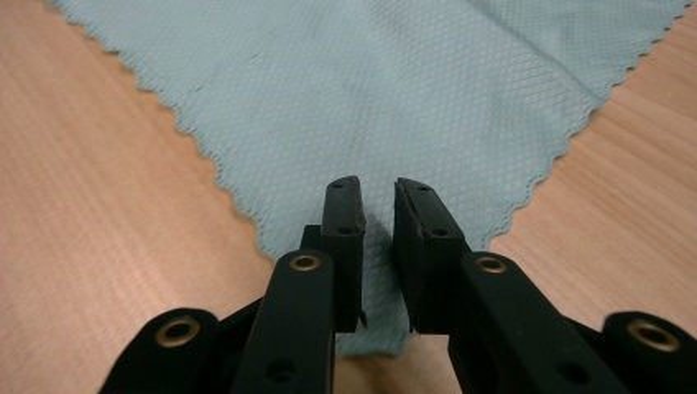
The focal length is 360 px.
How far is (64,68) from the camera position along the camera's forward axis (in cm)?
14.1

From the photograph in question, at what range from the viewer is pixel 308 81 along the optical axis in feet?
0.469

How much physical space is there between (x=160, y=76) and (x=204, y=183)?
56 millimetres

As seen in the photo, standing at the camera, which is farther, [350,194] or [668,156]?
[668,156]

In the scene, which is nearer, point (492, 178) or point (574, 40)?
point (492, 178)

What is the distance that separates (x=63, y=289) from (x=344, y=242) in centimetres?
8.8

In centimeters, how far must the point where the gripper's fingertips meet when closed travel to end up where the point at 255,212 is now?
3.9

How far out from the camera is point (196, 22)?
157 mm

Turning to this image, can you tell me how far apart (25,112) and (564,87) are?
0.210 m

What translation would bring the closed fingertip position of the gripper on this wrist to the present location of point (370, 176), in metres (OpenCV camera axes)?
(-0.001, -0.014, 0.011)

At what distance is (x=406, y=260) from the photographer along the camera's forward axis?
83mm

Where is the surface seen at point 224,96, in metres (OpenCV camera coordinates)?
(-0.048, -0.039, 0.137)

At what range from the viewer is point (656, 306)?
0.106 metres

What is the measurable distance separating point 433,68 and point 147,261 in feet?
0.420

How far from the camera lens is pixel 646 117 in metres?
0.142

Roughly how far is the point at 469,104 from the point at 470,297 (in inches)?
3.86

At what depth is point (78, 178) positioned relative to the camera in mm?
118

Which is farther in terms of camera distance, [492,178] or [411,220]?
[492,178]

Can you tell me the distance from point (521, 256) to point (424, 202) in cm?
5.0

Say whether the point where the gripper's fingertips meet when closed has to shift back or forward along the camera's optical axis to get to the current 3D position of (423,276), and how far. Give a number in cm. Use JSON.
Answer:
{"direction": "back", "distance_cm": 4.0}

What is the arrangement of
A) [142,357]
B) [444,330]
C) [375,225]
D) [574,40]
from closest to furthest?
[142,357]
[444,330]
[375,225]
[574,40]

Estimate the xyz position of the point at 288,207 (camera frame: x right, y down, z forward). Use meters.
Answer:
(-0.019, 0.004, 0.116)

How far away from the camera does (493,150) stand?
0.429ft

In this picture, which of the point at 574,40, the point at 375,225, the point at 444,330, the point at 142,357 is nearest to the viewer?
the point at 142,357

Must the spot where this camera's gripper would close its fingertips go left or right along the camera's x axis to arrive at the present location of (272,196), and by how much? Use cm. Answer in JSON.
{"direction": "left", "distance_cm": 3.4}

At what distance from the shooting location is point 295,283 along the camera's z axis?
0.205 feet

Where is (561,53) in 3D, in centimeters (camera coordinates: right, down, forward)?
(9.5, -6.4, 15.7)
